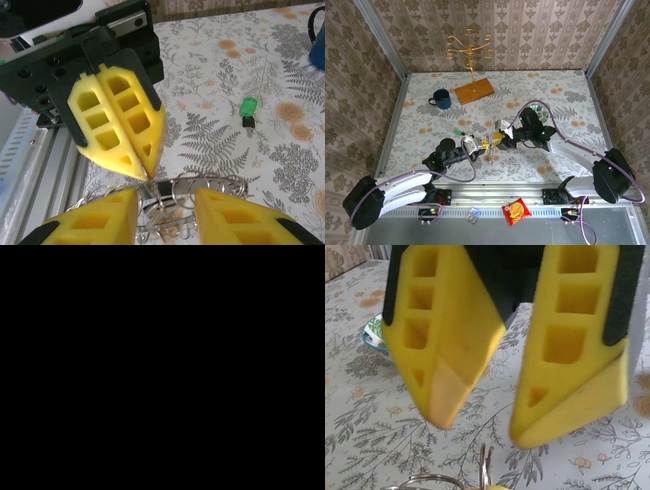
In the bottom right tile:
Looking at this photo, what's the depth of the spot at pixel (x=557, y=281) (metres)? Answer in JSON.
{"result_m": 0.089}
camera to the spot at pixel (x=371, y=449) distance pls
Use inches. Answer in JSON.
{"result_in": 12.5}
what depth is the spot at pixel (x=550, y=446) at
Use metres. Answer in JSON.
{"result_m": 0.304}
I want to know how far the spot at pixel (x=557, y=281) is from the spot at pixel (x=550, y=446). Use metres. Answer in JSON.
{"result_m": 0.238}
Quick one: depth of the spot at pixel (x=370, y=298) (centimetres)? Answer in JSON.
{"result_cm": 62.6}
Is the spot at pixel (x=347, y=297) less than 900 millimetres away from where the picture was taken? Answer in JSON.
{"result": true}
